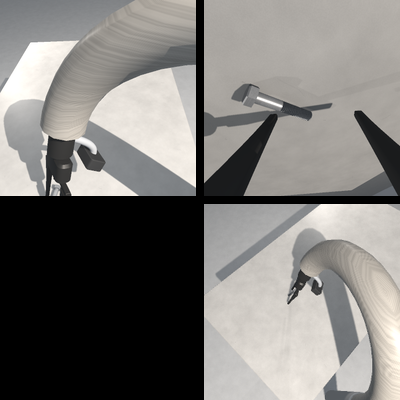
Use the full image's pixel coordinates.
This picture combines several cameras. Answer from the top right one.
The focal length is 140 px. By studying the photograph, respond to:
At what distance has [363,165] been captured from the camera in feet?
0.920

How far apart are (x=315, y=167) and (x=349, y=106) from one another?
0.500ft

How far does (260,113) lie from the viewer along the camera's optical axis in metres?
0.136

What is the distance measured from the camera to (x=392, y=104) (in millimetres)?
157

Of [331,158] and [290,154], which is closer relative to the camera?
[290,154]

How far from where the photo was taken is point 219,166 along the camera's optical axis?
190 millimetres

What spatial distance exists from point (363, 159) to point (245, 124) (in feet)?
0.758

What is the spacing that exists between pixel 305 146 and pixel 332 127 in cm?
4.9

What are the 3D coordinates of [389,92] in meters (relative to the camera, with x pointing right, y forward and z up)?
(0.095, 0.143, 0.005)

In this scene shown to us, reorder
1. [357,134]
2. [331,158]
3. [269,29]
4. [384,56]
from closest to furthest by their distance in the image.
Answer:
[269,29] < [384,56] < [357,134] < [331,158]

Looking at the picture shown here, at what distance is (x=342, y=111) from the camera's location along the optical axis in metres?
0.153

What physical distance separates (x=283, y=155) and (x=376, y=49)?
0.564 ft

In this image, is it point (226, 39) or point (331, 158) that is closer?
point (226, 39)

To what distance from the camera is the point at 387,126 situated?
189 millimetres

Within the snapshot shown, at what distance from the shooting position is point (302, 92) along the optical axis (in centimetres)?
12.6

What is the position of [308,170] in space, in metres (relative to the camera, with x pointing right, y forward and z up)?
(0.013, 0.250, -0.131)

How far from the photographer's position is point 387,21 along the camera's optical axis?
0.093m
